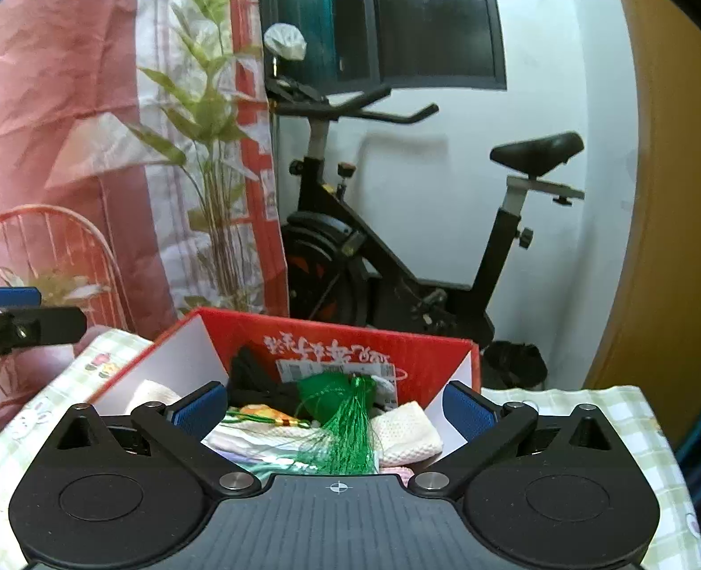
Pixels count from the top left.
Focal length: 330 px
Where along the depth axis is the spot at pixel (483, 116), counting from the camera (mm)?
~937 millimetres.
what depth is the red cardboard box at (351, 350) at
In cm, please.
~32.1 centimetres.
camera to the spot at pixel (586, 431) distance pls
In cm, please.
~7.0 centimetres.
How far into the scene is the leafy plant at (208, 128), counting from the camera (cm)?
~69.6 centimetres.
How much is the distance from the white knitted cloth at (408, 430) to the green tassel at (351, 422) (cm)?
~5.1 centimetres.
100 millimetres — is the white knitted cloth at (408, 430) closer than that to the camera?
No.
